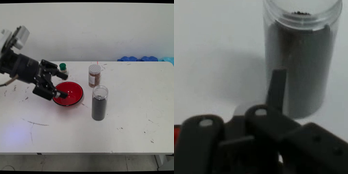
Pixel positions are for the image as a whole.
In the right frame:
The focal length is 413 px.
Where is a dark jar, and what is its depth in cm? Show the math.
Location: (301, 39)
Edge pixels: (264, 39), (335, 39)
Span in pixels = 335 − 264 = 71 px
Real span ≈ 6.1 cm
Depth = focal length × real span ÷ span in pixels = 413 × 6.1 ÷ 71 = 35.5 cm
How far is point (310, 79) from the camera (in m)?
0.383
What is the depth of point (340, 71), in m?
0.483
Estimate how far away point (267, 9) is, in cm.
32.1
